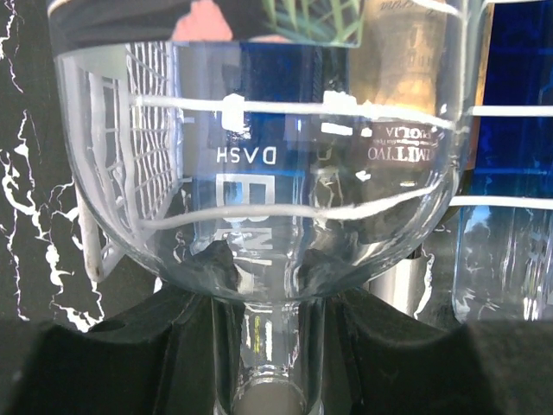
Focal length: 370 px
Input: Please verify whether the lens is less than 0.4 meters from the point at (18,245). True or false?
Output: True
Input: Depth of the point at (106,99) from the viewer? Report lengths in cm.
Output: The camera is 7.7 centimeters from the point at (106,99).
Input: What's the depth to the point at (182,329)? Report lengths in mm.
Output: It's about 73 millimeters away.
